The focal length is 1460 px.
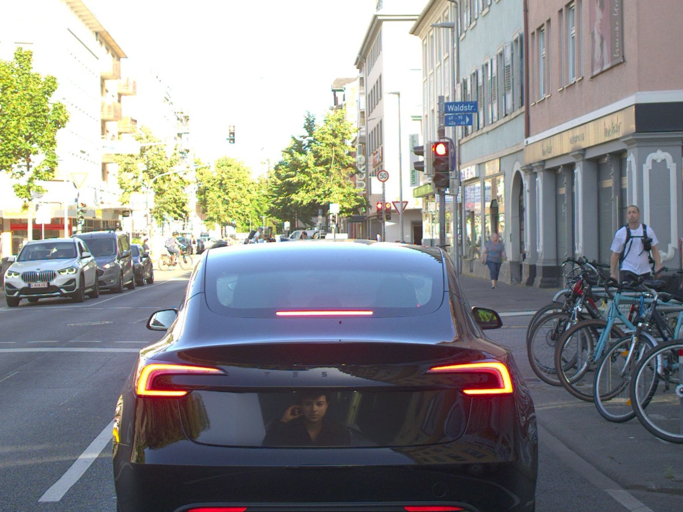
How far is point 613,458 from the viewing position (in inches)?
384

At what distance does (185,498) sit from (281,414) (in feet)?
1.63

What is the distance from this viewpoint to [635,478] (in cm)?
891

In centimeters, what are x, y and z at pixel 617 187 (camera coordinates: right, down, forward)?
(609, -149, 3235)

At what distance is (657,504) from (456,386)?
8.98ft

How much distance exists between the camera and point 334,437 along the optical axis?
575cm

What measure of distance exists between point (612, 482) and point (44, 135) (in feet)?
152

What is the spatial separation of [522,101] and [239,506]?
123 feet

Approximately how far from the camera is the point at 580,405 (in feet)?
41.0

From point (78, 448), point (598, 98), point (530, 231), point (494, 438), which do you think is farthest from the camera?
point (530, 231)

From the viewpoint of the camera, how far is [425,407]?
19.4 ft

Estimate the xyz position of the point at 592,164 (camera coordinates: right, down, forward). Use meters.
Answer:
(5.60, -2.03, 32.72)

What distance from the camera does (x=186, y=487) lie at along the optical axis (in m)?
5.67

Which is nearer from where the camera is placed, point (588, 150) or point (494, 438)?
point (494, 438)

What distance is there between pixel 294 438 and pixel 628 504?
3102mm

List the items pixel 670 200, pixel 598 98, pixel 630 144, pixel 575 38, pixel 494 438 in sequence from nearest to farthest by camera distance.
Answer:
pixel 494 438
pixel 670 200
pixel 630 144
pixel 598 98
pixel 575 38

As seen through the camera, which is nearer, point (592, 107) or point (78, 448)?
point (78, 448)

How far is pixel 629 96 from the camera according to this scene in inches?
1152

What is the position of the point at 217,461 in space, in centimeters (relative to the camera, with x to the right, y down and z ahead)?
(-49, 80, 574)

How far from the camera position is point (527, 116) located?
138 ft

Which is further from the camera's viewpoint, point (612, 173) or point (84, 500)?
point (612, 173)

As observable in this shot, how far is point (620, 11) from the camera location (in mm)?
29519

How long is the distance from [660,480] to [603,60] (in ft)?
77.6
